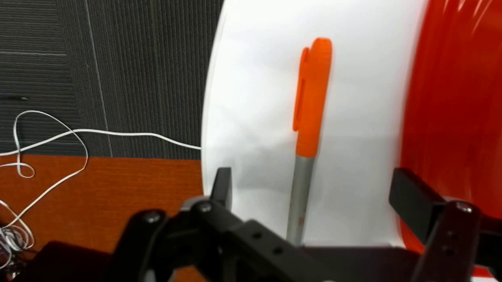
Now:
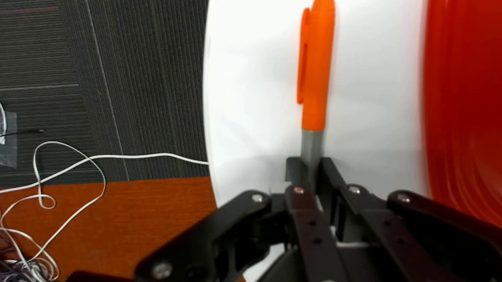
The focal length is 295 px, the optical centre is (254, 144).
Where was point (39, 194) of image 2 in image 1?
[18, 162]
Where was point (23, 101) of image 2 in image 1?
[5, 65]
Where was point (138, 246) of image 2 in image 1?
[117, 222]
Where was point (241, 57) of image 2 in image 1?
[242, 79]
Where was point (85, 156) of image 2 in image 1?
[68, 129]
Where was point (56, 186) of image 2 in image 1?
[36, 156]
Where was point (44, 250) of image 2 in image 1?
[19, 218]
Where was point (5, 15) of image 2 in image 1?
out of view
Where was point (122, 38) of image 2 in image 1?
[115, 11]
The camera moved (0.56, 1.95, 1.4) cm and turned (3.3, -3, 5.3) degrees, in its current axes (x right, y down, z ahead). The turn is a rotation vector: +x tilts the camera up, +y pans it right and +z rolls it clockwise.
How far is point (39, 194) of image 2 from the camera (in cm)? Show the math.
Match in image 1: (18, 162)
Lens distortion: small
Without the rotation = (18, 162) rotated by (-3.3, 3, -5.3) degrees = (44, 198)
Shift in x = 44 − 39 = 5 px, too small to triangulate
Depth by eye ≈ 104.0 cm
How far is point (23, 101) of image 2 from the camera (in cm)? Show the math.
Match in image 1: (5, 65)
Lens distortion: small
Without the rotation = (5, 65) rotated by (-3.3, 3, -5.3) degrees = (28, 107)
Shift in y = 107 − 101 = 6 px, too small to triangulate
Depth by eye ≈ 92.3 cm
